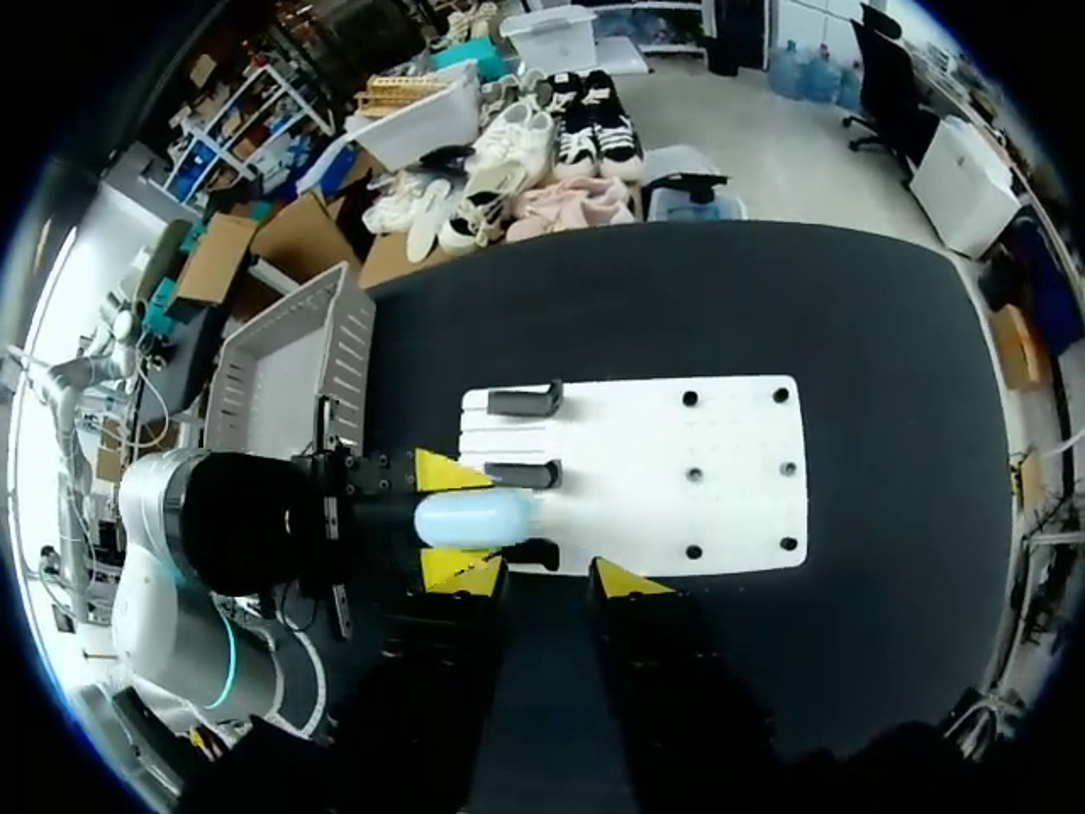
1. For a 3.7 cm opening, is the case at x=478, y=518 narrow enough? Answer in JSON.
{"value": true}
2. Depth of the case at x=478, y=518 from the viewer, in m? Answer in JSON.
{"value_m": 0.128}
